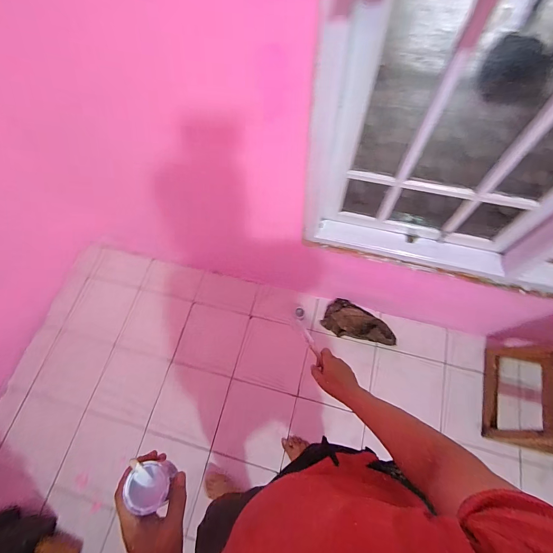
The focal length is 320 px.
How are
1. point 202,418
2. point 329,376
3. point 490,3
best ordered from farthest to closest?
point 202,418
point 329,376
point 490,3

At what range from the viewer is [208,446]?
4.508ft

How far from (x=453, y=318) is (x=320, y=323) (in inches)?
23.87

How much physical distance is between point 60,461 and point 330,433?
1223mm

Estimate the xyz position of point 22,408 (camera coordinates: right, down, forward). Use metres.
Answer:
(-1.214, 0.632, 1.490)

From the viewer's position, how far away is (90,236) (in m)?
1.722

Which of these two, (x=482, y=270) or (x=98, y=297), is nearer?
(x=482, y=270)

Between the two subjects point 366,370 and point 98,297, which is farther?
point 98,297

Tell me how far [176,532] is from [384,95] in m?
2.062

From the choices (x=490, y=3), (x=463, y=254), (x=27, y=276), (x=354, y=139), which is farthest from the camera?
(x=27, y=276)

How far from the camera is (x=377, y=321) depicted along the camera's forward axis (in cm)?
144.8

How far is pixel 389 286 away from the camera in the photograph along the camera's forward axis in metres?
1.547

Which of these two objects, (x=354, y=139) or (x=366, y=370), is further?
(x=366, y=370)

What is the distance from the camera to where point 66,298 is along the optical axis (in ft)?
5.474

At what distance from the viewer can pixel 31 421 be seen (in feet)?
4.846

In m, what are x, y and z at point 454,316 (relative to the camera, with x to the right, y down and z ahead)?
(0.814, 0.183, 1.463)

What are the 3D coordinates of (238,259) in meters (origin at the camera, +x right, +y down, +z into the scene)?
(-0.209, -0.089, 1.704)

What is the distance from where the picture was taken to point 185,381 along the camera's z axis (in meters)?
1.493

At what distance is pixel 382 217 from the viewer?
1032 mm

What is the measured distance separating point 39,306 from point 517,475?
2331mm

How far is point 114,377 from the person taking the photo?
5.044ft

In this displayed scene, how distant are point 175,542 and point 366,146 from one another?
161.8 cm

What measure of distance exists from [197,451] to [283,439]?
1.249ft
